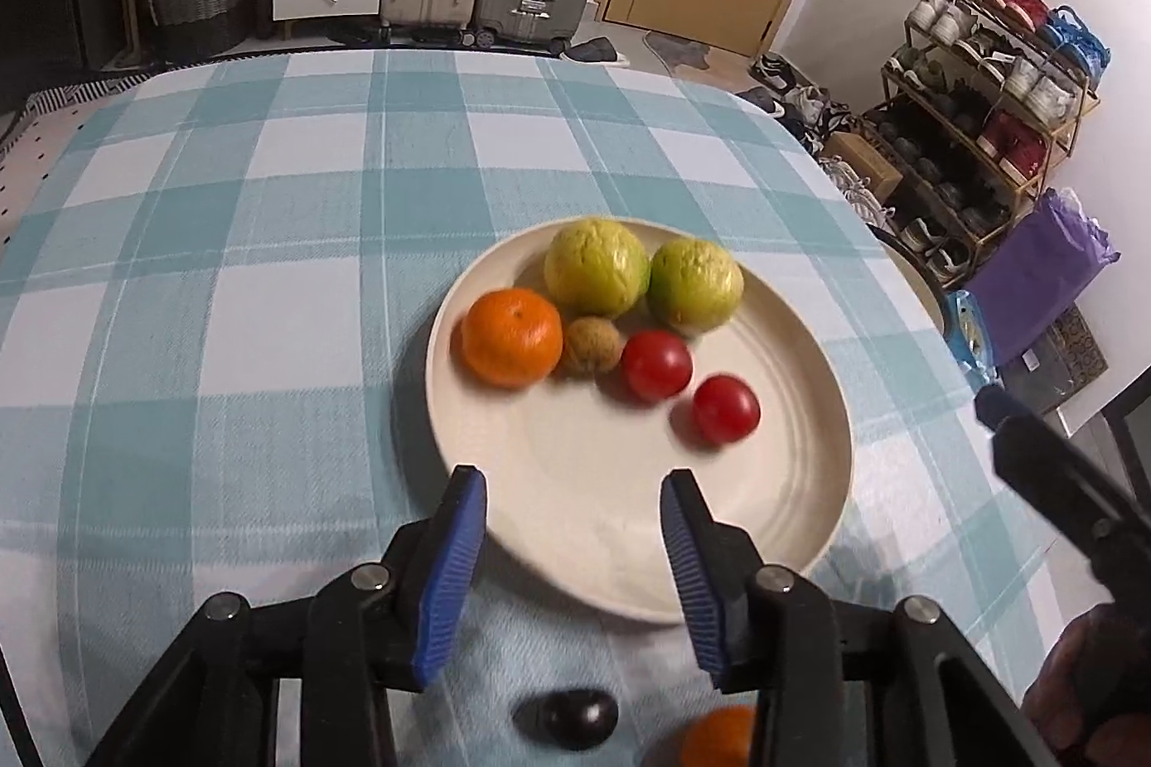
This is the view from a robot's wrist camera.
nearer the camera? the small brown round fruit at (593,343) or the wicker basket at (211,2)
The small brown round fruit
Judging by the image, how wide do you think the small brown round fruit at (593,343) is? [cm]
~2.5 centimetres
